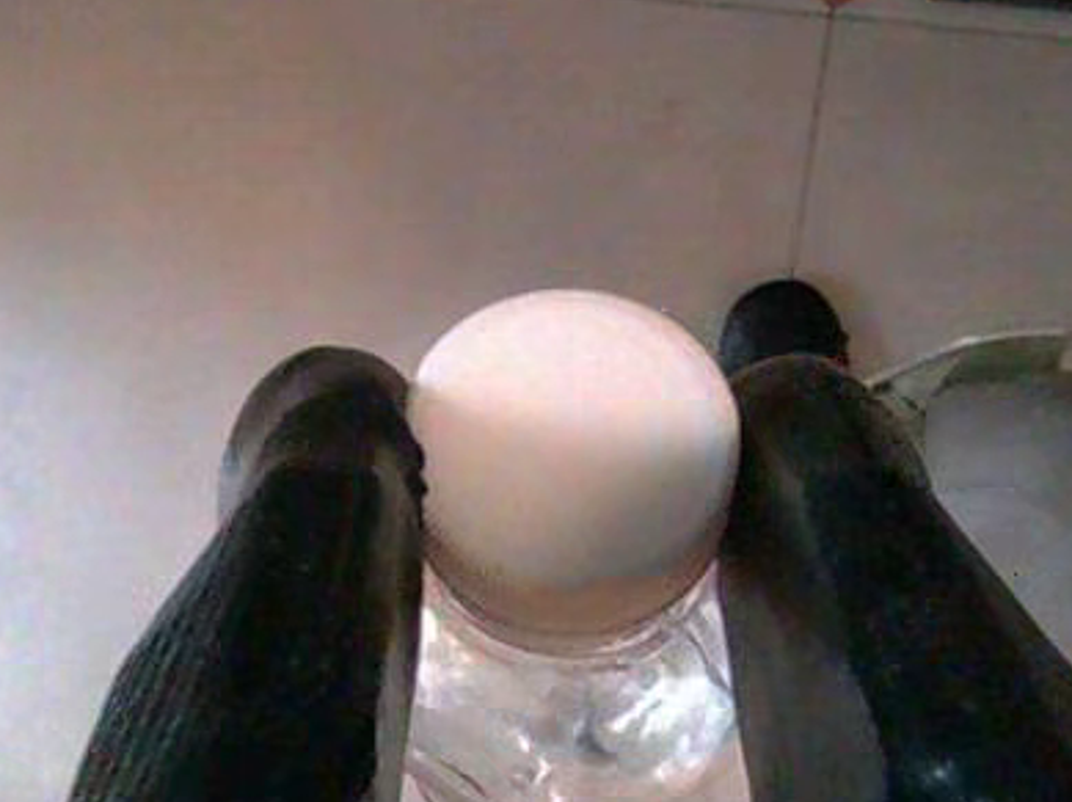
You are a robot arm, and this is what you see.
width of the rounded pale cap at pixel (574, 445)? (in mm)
Best guess: 24 mm.
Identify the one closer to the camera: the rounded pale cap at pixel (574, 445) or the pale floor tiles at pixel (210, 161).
The rounded pale cap, by the look of it.
